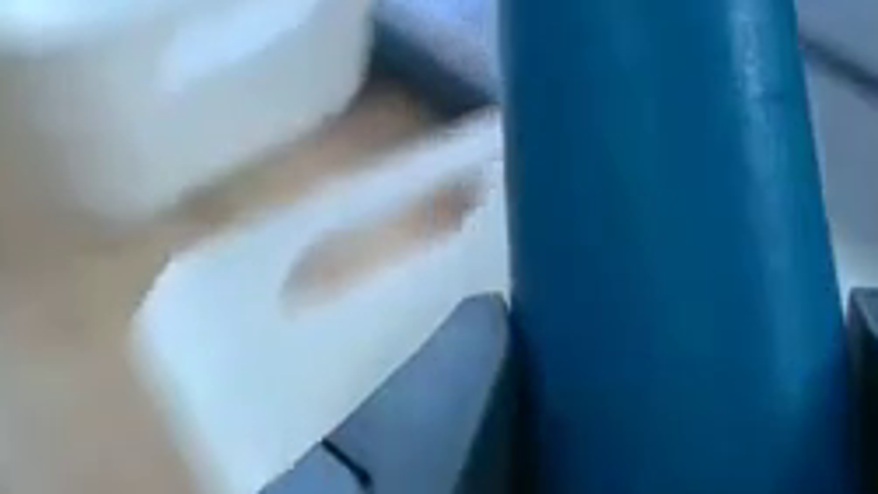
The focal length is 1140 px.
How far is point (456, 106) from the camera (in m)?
0.419
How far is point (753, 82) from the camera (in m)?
0.101
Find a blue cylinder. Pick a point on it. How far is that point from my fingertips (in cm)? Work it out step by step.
Where the fingertips would meet: at (679, 343), depth ≈ 10.9 cm
Blue cylinder: at (690, 432), depth ≈ 8.9 cm
Forward = object depth - fingertip depth = 8.9 - 10.9 = -2.0 cm
Right of the fingertips ≈ -0.1 cm
Down from the fingertips ≈ 0.4 cm
Straight-line distance = sqrt(forward^2 + right^2 + down^2) = sqrt((-2.0)^2 + (-0.1)^2 + 0.4^2) = 2.0 cm
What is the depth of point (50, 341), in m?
0.338
